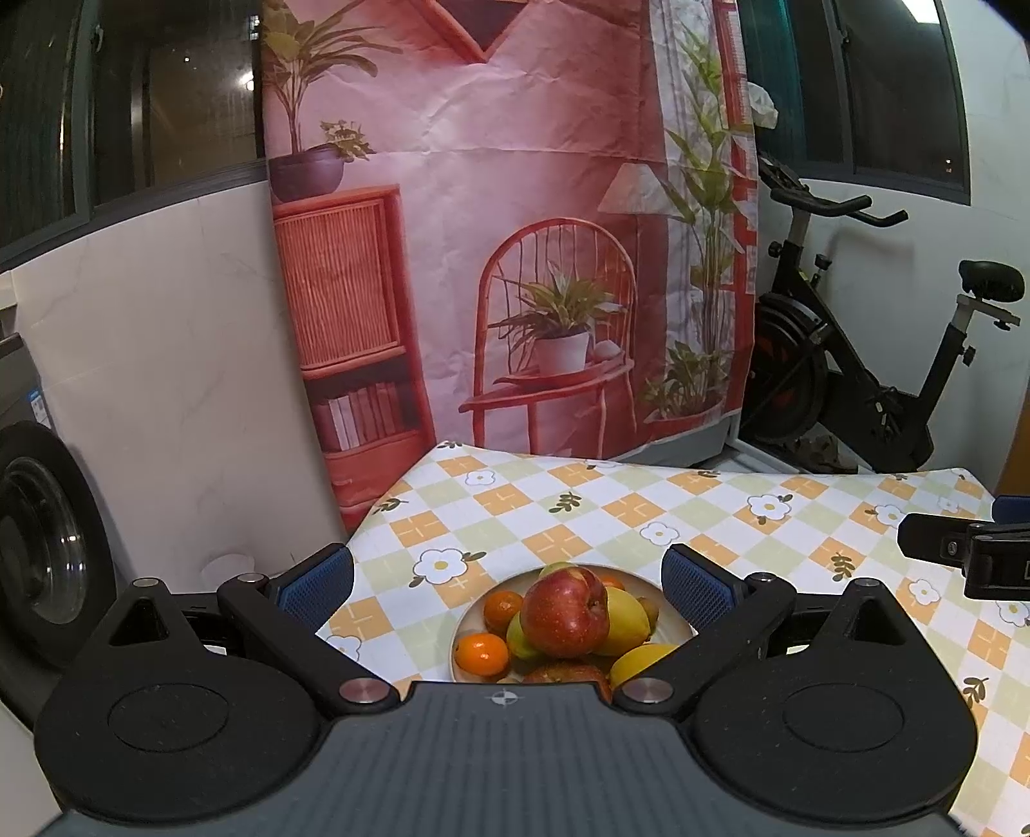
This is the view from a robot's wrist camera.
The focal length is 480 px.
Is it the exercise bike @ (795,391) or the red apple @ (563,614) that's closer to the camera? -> The red apple.
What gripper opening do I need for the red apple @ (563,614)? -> 0.058 metres.
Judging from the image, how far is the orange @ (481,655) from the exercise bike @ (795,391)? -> 1.365 metres.
